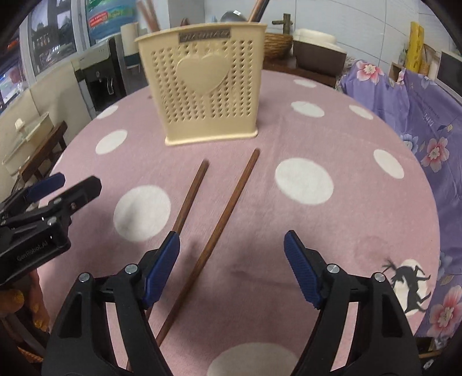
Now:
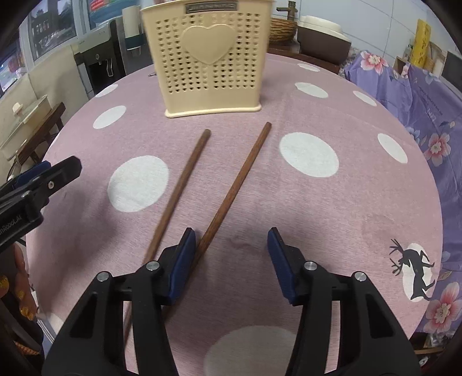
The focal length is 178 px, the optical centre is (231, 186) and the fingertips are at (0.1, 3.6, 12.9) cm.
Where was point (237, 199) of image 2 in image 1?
[234, 230]
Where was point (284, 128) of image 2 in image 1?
[280, 155]
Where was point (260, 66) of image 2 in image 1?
[255, 93]
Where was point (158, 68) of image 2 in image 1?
[156, 98]
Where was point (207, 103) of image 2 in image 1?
[205, 131]
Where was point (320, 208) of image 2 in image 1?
[313, 235]
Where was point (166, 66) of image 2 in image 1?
[164, 96]
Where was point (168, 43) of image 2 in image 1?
[164, 73]
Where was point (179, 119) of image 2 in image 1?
[179, 147]
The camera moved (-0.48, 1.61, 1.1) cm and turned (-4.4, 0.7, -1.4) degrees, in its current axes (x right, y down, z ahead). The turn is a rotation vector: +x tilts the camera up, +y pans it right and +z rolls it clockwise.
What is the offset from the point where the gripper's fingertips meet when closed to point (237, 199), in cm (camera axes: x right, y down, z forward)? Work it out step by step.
Same point in image 1: (234, 230)
Lens distortion: small
With the camera's turn undone = (234, 230) rotated by (4.4, -0.7, 1.4) degrees = (231, 216)
Disparity in y = 216 - 199 = 17 px
Pixels from centre = 216 - 186 = 30 px
Depth = (focal length · move down - pixels from centre · move ahead) / disparity = (178 · 1.61 - 30 · 1.1) / 17 = (286.58 - 33) / 17 = 253.58 / 17 = 14.9 cm
Right of the camera = (x - centre x) · depth / focal length = (237 - 231) · 14.9 / 178 = 0.5 cm
Down from the camera = (y - centre y) · depth / focal length = (199 - 186) · 14.9 / 178 = 1.1 cm
Offset = (right, down, depth) - fingertips = (0.5, 1.1, 14.9) - (0.1, 3.6, 12.9) = (0.4, -2.5, 2.0) cm
Between the fingers? no
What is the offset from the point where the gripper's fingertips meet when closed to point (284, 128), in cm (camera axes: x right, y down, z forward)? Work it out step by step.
Same point in image 1: (280, 155)
Lens distortion: too large to triangulate
Estimated depth ≈ 20.3 cm
Right of the camera ≈ 6.5 cm
Down from the camera ≈ -7.1 cm
Offset = (right, down, depth) - fingertips = (6.5, -7.1, 20.3) - (0.1, 3.6, 12.9) = (6.4, -10.7, 7.4) cm
Between the fingers? no
